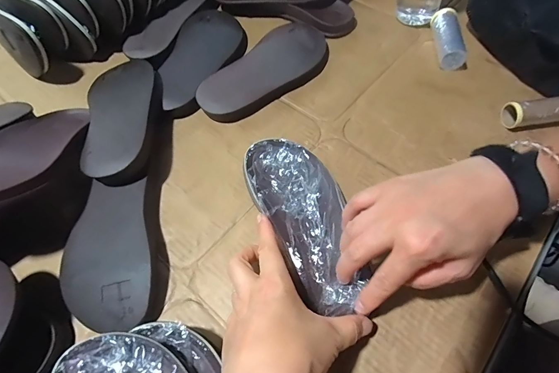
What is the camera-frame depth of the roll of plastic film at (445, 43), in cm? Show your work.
Opposite edges: (441, 9), (456, 70)
Real size across the view ≈ 8.8 cm
Size in the image = √((456 - 441)² + (70 - 9)²) = 63 px
Focal length ≈ 320 px
Depth = focal length × real size / size in the image = 320 × 8.8 / 63 = 44.7 cm
